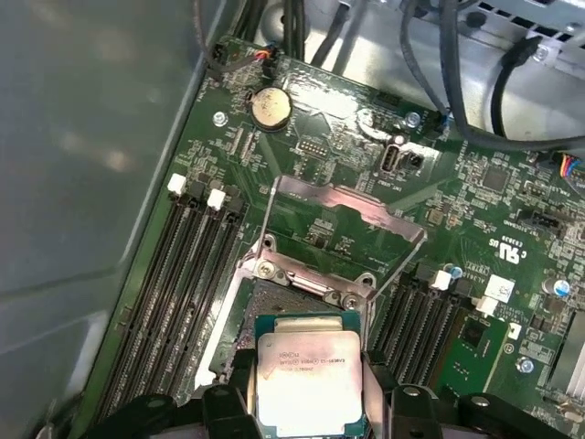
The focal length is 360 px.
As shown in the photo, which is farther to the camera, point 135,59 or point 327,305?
point 327,305

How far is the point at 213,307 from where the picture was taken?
18.9cm

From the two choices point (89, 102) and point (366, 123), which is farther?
point (366, 123)

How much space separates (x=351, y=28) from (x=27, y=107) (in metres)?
0.172

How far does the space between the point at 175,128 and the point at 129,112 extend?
0.146 ft

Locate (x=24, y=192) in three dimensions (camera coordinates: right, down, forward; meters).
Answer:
(-0.077, -0.009, 0.104)

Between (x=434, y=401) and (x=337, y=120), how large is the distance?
0.448ft

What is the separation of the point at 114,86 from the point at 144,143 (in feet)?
0.125

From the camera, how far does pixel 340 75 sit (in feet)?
0.626

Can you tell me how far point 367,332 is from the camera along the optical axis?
0.184 metres

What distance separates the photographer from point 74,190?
0.414 ft

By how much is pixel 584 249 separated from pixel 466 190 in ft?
0.226

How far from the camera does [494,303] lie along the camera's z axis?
0.168 meters

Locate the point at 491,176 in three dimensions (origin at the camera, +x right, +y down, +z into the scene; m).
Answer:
(0.105, -0.024, 0.189)

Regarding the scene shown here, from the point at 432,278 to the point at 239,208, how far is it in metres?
0.098

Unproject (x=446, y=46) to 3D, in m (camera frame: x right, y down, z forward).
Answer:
(0.059, -0.067, 0.136)

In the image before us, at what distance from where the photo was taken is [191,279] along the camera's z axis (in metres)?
0.188

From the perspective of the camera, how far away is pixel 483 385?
154 mm

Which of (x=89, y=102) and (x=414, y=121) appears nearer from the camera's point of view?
(x=89, y=102)

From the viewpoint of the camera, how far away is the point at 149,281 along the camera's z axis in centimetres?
18.9

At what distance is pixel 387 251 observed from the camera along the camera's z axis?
0.189 metres
